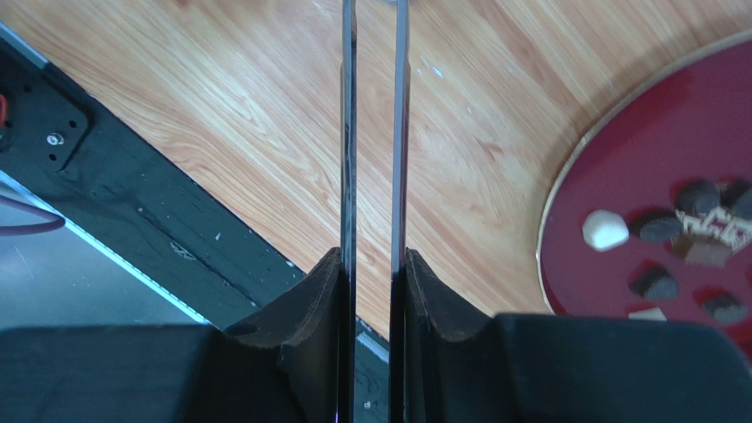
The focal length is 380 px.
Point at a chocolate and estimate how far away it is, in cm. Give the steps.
Location: (698, 198)
Endpoints: (697, 180), (697, 214)
Size in the image = 214 - 180 = 34 px
Physical size ≈ 2.7 cm
Distance = focal length × physical size / size in the image = 380 × 2.7 / 34 = 30.2 cm
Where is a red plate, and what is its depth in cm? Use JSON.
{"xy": [672, 138], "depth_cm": 29.0}
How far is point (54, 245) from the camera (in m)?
0.368
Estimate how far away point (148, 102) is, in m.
0.311
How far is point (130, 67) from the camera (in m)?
0.301
